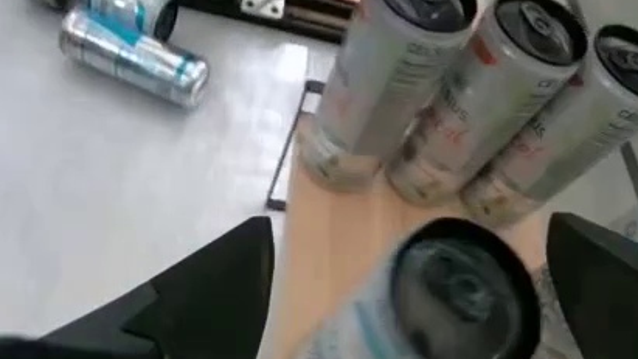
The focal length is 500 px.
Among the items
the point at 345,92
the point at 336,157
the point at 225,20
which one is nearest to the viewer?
the point at 345,92

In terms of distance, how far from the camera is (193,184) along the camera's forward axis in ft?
1.611

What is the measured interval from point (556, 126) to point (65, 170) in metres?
0.410

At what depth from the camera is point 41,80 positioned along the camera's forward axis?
506 millimetres

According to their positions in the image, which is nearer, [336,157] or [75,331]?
[75,331]

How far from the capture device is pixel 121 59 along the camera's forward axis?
490mm

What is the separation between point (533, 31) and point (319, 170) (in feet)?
0.517

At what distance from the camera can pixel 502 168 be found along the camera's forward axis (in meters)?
0.323

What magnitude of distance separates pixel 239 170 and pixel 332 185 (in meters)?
0.191

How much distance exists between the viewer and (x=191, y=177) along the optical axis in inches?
19.42

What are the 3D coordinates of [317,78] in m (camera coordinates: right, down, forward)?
(-0.001, -0.121, 0.600)

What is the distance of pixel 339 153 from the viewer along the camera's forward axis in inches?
12.26

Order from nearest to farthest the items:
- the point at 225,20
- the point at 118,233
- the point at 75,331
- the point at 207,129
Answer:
the point at 75,331
the point at 118,233
the point at 207,129
the point at 225,20

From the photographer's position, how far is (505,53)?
0.239 meters

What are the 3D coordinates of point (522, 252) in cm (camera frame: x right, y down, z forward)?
(15.2, 5.4, 36.7)

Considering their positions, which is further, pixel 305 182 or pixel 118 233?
pixel 118 233

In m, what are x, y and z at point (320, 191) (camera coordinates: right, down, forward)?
(0.001, 0.008, 0.345)

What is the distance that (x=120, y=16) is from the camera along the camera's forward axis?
51.2 centimetres

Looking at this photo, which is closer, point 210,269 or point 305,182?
point 210,269

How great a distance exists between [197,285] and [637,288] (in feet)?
0.215

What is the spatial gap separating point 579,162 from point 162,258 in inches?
13.42

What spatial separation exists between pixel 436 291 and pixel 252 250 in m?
0.083

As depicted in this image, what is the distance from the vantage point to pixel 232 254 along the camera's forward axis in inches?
3.37
